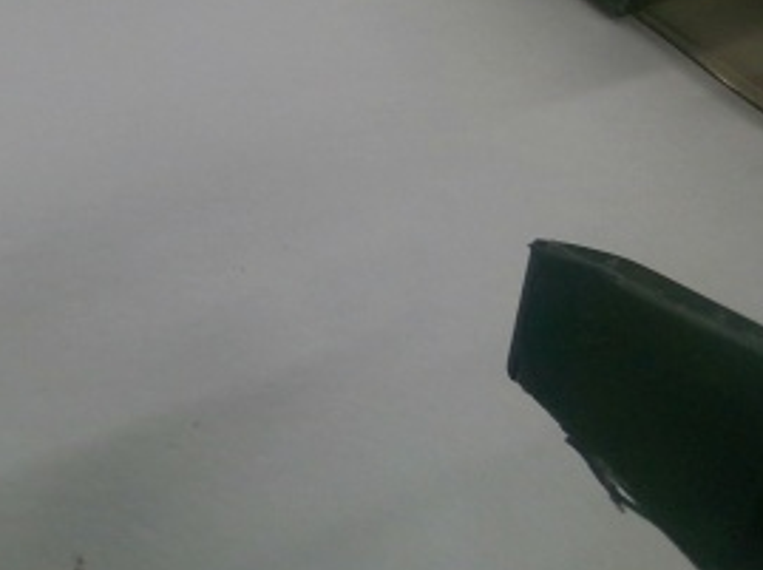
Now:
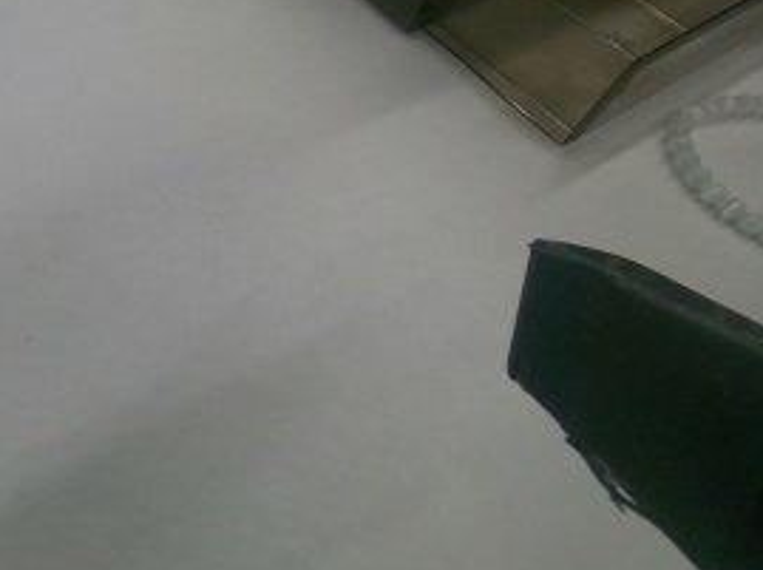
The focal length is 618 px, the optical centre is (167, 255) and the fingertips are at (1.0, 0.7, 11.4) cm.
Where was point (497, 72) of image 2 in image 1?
[713, 56]
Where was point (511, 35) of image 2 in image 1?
[737, 20]
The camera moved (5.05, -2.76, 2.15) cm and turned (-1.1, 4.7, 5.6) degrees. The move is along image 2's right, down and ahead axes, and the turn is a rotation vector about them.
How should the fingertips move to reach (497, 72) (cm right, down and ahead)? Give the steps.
Same point in image 1: (713, 56)
Lens distortion: small
Without the rotation = (713, 56) rotated by (1.1, -4.7, -5.6) degrees = (611, 9)
Disparity in x = 611 - 497 = 114 px
Pixels from centre = 611 - 167 = 444 px
Depth = (focal length * move right - pixels from centre * move ahead) / disparity = (618 * 5.05 - 444 * 2.15) / 114 = (3120.9 - 954.6) / 114 = 2166.3 / 114 = 19.0 cm
Right of the camera ≈ 10.3 cm
Down from the camera ≈ -5.7 cm
Offset = (right, down, depth) - fingertips = (10.3, -5.7, 19.0) - (1.0, 0.7, 11.4) = (9.3, -6.4, 7.6) cm
Between the fingers? no
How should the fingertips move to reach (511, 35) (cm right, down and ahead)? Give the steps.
Same point in image 1: (737, 20)
Lens distortion: small
Without the rotation = (737, 20) rotated by (1.1, -4.7, -5.6) degrees = (630, -27)
Disparity in x = 630 - 511 = 119 px
Pixels from centre = 630 - 167 = 463 px
Depth = (focal length * move right - pixels from centre * move ahead) / disparity = (618 * 5.05 - 463 * 2.15) / 119 = (3120.9 - 995.45) / 119 = 2125.45 / 119 = 17.9 cm
Right of the camera = (x - centre x) * depth / focal length = (511 - 167) * 17.9 / 618 = 10.0 cm
Down from the camera = (y - centre y) * depth / focal length = (35 - 255) * 17.9 / 618 = -6.4 cm
Offset = (right, down, depth) - fingertips = (10.0, -6.4, 17.9) - (1.0, 0.7, 11.4) = (9.0, -7.1, 6.5) cm
Between the fingers? no
